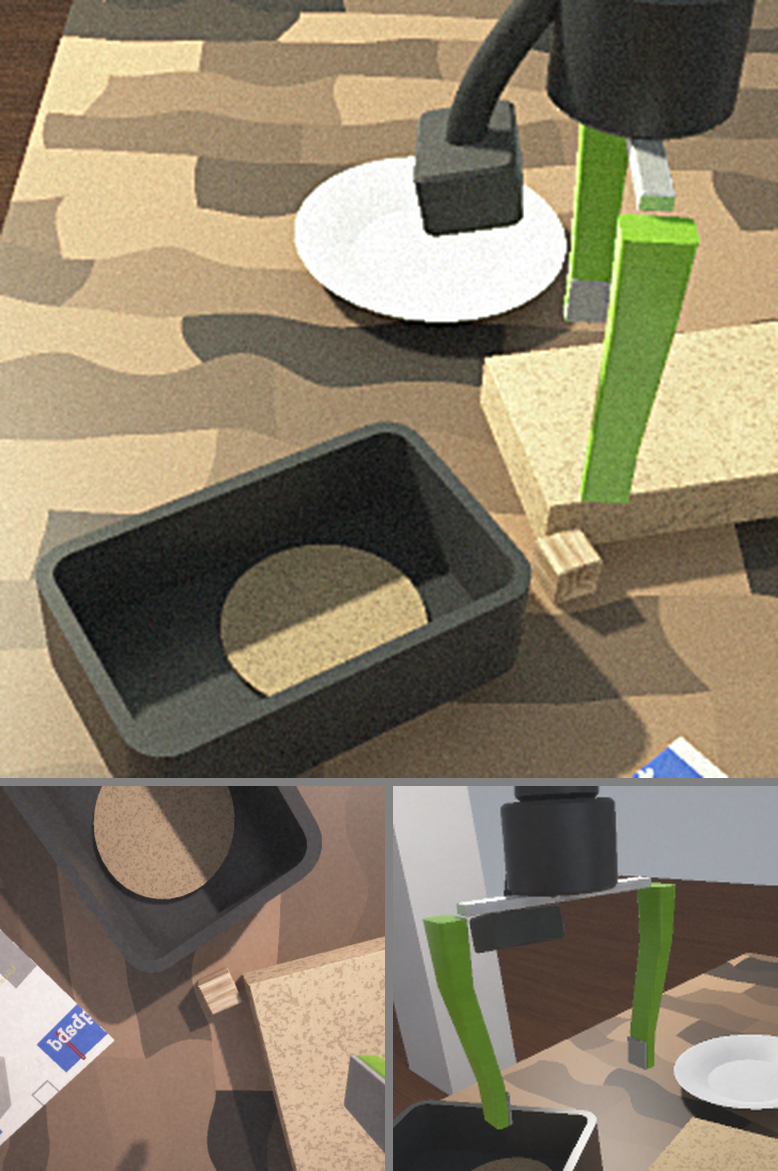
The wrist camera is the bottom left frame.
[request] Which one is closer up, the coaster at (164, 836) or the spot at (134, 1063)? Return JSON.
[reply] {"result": "coaster at (164, 836)"}
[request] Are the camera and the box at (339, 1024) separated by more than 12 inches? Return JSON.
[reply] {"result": false}
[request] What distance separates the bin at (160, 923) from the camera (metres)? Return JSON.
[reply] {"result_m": 0.205}
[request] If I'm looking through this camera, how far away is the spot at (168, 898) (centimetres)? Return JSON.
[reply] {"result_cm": 19.7}
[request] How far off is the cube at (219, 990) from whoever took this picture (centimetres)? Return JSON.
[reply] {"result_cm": 19.6}
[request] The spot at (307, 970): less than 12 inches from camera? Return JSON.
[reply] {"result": true}
